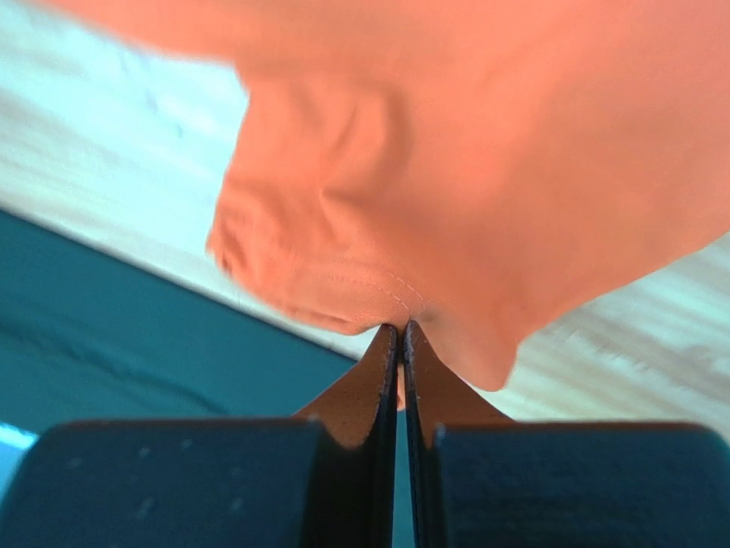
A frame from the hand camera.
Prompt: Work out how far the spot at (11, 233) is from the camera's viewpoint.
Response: roughly 24 centimeters

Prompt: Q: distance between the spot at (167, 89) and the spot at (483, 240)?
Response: roughly 15 centimeters

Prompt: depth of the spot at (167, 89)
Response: roughly 21 centimeters

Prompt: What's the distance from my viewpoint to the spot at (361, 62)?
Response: roughly 19 centimeters

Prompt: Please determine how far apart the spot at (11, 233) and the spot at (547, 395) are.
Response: roughly 27 centimeters

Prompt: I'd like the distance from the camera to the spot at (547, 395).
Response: roughly 24 centimeters

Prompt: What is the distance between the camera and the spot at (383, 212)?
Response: roughly 20 centimeters

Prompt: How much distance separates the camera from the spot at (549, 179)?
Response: roughly 20 centimeters

